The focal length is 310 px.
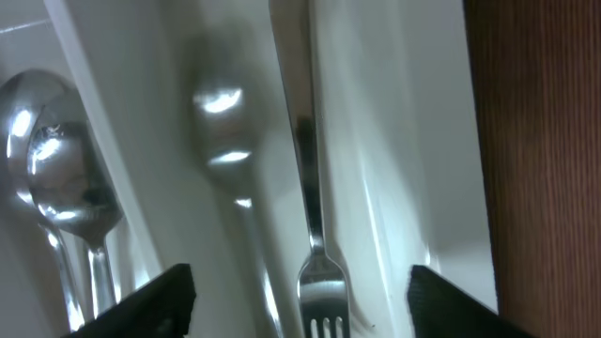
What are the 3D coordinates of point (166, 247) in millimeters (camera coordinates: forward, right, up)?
(118, -51, -31)

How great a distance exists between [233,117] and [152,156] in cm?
4.0

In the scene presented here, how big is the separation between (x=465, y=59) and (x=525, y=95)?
77mm

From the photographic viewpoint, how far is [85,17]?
101 millimetres

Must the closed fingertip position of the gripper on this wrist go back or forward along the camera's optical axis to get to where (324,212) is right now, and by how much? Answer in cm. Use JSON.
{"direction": "forward", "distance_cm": 5.9}

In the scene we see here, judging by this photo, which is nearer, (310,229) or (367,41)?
(367,41)

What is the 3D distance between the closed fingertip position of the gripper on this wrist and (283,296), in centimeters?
7.4

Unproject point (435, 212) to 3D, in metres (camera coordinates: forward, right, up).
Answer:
(0.106, 0.048, -0.016)

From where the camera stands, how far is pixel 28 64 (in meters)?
0.139

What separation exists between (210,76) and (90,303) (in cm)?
13.4

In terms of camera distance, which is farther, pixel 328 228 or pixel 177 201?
pixel 328 228

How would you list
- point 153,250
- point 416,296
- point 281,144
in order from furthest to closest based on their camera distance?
point 281,144, point 153,250, point 416,296

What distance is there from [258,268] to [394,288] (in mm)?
72

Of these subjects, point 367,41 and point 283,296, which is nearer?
point 367,41

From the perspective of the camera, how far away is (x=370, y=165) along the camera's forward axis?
14.5 cm

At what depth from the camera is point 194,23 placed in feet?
0.440

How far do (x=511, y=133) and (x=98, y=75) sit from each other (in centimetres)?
18.2

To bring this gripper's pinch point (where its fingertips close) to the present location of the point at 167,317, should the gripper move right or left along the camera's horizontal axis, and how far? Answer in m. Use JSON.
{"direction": "left", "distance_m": 0.033}

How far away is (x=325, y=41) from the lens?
139 millimetres

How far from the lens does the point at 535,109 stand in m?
0.150

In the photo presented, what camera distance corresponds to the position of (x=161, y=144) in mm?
126

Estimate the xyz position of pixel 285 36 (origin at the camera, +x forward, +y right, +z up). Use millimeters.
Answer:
(137, -6, 59)

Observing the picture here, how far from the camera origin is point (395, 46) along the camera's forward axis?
0.323ft

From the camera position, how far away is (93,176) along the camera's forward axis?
137 millimetres

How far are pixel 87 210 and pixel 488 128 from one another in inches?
7.64

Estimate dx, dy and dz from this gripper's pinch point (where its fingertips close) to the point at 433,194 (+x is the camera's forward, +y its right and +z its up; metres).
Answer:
(0.010, 0.047, 0.026)

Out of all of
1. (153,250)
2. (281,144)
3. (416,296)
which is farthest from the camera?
(281,144)
